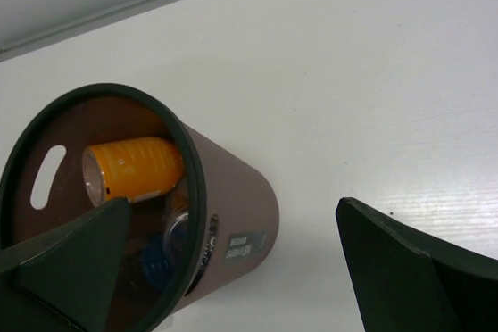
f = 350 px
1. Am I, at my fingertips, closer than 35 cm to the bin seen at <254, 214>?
Yes.
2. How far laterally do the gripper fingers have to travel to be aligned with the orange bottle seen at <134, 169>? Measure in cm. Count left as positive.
9.3
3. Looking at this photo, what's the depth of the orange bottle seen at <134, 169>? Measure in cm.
32.5
